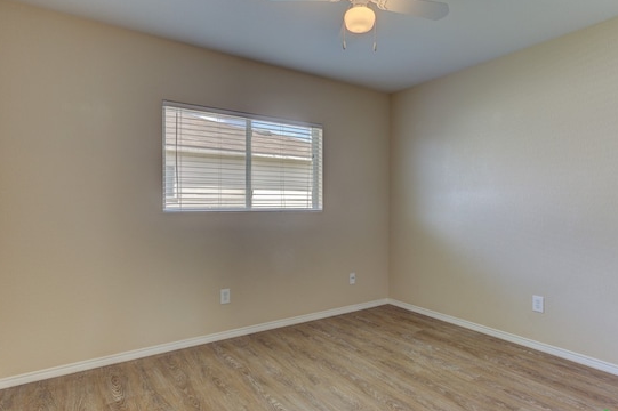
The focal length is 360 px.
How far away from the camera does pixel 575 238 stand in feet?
8.26

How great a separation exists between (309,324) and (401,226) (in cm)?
146

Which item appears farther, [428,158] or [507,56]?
[428,158]

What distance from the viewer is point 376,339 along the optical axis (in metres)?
3.03

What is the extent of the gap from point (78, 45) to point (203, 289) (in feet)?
6.42

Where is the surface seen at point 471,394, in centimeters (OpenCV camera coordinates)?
(97, 113, 213)

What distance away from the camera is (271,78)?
10.8 ft

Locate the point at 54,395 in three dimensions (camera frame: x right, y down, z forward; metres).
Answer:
(-1.49, 1.12, 2.25)

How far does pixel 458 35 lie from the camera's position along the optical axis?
8.55ft

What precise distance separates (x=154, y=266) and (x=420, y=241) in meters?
2.51

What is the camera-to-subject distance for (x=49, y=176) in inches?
96.8

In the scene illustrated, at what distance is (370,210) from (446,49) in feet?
5.87

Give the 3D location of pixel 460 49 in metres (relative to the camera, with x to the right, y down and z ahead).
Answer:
(1.23, -1.26, 2.84)

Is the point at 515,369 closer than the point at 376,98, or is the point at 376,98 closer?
the point at 515,369

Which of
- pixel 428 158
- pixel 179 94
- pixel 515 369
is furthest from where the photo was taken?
pixel 428 158

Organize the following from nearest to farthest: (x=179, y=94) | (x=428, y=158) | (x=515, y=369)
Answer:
1. (x=515, y=369)
2. (x=179, y=94)
3. (x=428, y=158)

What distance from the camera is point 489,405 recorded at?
2.00 meters

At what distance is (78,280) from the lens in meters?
2.56

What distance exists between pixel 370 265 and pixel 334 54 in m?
2.23

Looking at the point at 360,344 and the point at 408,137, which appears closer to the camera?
the point at 360,344

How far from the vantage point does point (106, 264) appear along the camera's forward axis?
2.64 meters

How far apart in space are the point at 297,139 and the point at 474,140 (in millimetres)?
1645

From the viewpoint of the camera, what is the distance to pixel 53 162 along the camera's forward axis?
8.10 ft
